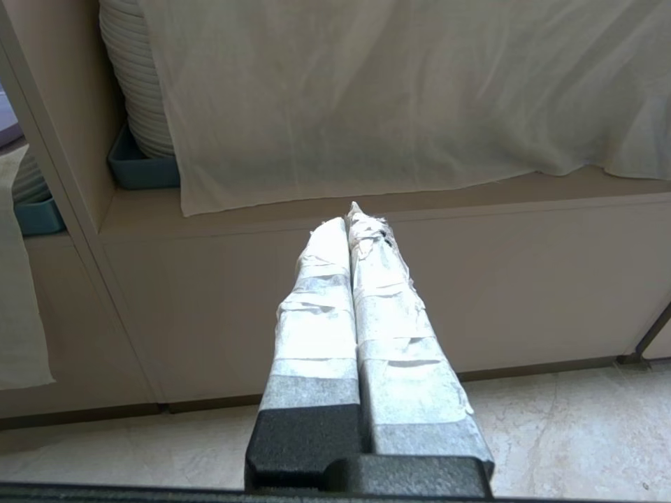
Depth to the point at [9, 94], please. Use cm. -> 38.6 cm
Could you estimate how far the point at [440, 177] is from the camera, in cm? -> 56.9 cm
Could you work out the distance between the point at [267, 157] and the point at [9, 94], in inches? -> 10.4 in
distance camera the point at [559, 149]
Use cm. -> 58.9 cm
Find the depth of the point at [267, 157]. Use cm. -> 54.3 cm
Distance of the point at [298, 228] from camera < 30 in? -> Yes
